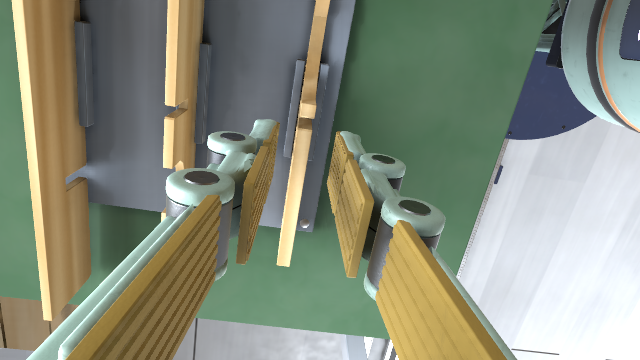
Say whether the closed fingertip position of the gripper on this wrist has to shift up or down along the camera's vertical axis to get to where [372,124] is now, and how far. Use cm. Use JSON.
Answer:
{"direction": "up", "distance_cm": 3.7}

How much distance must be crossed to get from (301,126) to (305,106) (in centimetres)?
1.5

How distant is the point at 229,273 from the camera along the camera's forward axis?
1.140 feet

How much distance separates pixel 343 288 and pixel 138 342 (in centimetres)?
29.8

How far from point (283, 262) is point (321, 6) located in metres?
0.172

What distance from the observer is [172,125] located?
23.3cm

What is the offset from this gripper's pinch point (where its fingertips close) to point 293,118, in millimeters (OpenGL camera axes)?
(-11, 38, -81)

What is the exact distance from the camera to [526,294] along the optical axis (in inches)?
53.51

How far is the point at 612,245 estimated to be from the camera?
51.10 inches

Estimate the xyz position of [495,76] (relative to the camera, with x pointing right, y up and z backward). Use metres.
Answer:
(0.131, 0.077, -0.293)

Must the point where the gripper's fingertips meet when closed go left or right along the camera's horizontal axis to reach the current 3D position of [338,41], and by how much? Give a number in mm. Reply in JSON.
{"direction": "right", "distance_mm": 21}

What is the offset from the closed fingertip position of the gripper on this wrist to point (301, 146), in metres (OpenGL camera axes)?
(-0.003, 0.014, -0.041)

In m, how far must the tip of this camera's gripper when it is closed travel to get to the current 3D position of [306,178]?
0.109

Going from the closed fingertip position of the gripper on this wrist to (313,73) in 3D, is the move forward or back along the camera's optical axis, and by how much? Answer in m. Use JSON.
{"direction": "forward", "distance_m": 0.066}

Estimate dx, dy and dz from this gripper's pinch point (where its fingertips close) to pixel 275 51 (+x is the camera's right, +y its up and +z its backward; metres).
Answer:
(-0.023, 0.083, -0.074)

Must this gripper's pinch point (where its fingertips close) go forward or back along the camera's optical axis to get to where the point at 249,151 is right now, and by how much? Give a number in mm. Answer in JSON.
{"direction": "back", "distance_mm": 33}

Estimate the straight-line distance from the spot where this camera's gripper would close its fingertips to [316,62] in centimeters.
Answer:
10.0

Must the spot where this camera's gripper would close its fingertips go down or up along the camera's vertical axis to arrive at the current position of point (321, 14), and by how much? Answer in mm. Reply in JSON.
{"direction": "up", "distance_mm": 104}

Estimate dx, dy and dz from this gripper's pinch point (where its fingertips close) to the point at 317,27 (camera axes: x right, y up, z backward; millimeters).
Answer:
(6, 96, -64)

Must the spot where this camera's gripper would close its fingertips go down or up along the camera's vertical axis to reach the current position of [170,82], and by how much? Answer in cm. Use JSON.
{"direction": "up", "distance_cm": 5.0}
